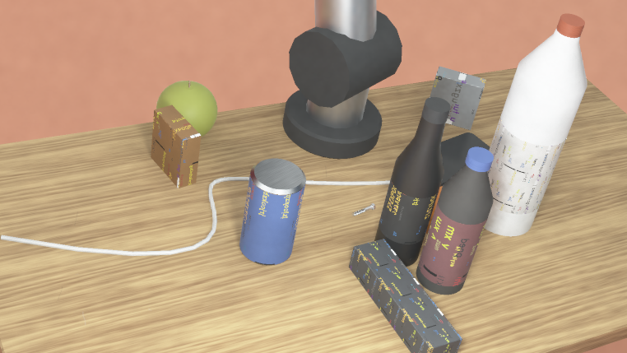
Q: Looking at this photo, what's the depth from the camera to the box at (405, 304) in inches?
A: 44.1 inches
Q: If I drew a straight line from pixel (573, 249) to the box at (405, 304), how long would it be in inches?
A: 12.2 inches
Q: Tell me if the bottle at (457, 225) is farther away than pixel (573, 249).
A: No
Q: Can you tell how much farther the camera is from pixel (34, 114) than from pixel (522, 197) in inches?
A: 41.9 inches
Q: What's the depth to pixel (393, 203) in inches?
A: 46.1 inches
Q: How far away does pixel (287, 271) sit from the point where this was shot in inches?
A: 46.7 inches
